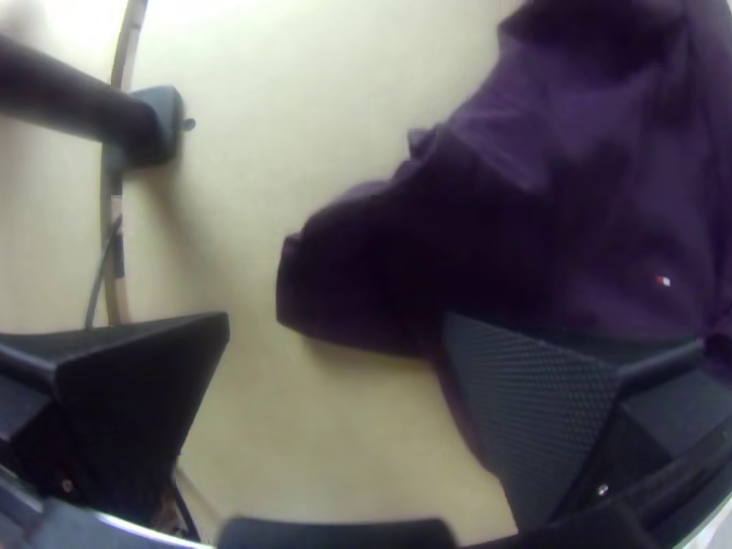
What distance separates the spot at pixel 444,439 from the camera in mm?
It's roughly 182 mm from the lens.

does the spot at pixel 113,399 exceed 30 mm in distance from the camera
Yes

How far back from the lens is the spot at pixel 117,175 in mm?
Estimated at 156 mm.

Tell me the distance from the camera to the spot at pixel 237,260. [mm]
Somewhere near 164 mm.

